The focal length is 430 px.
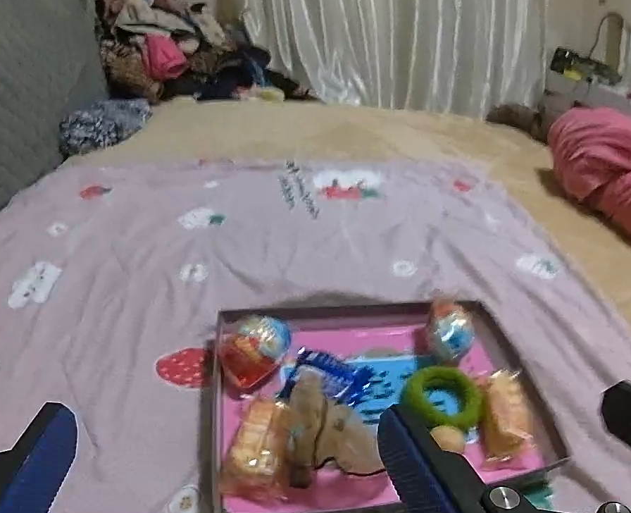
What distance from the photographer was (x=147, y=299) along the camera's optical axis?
0.471 meters

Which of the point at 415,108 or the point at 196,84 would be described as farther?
the point at 415,108

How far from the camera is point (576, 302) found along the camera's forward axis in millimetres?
544

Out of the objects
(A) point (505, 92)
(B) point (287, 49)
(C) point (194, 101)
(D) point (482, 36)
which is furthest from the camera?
(A) point (505, 92)

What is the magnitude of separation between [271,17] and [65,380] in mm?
2363

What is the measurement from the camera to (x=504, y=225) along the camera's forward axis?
724 millimetres

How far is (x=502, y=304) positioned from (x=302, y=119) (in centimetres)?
96.6

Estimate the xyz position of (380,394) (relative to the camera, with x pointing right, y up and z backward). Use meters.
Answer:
(0.064, -0.127, -0.394)

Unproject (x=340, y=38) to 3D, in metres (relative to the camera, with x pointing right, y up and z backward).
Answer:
(0.191, 1.252, -2.296)

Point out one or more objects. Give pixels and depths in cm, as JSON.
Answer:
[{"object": "blanket", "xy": [112, 315], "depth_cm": 44.1}]

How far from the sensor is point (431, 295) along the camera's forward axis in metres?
0.516

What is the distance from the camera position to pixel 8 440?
27.9 centimetres

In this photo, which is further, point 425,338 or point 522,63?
point 522,63

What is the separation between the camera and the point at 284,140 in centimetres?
110.1

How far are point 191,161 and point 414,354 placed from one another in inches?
25.28

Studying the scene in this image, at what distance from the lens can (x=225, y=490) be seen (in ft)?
0.932

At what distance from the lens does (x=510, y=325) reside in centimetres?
49.1

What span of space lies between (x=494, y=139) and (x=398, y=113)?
357mm
